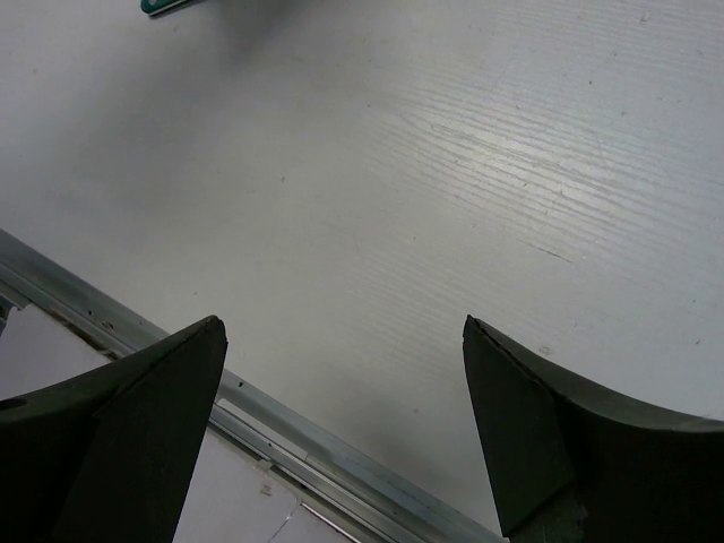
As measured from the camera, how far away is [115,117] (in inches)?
13.17

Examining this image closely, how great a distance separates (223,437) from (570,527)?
0.898 ft

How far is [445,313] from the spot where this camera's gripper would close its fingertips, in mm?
120

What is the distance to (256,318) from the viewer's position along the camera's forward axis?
0.973 feet

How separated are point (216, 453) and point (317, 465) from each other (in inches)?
2.81

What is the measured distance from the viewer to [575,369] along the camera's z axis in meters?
0.235

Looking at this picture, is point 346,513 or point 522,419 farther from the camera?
point 346,513

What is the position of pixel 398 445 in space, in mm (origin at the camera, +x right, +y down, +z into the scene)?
(22, 100, 266)

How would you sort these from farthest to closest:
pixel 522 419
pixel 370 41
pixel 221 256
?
pixel 221 256 → pixel 370 41 → pixel 522 419

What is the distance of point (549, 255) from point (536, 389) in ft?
0.550

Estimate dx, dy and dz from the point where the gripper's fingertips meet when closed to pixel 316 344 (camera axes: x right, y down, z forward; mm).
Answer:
(-23, 26, 133)

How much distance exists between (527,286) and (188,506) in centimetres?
27.2

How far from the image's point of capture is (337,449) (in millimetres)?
282

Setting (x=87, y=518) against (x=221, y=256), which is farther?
(x=221, y=256)

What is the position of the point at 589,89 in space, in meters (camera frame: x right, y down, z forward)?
(0.121, -0.100, 0.233)

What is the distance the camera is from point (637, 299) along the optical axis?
0.740 feet

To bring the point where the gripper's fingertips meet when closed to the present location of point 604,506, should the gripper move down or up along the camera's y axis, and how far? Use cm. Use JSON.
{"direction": "down", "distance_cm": 1.8}

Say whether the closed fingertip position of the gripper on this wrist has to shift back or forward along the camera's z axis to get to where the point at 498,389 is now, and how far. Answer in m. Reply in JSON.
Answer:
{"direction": "back", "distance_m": 0.037}

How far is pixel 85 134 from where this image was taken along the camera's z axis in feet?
1.131

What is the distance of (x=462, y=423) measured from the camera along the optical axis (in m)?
0.254

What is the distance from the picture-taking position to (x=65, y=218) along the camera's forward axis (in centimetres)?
35.2

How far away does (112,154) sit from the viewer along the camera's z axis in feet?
1.101

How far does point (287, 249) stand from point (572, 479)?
0.776 feet

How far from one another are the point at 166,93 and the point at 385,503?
319 mm

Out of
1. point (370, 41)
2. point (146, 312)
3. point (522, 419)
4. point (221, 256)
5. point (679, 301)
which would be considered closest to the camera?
point (522, 419)

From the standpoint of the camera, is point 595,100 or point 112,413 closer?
point 112,413

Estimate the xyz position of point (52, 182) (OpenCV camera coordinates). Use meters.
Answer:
(-0.252, -0.078, 0.356)
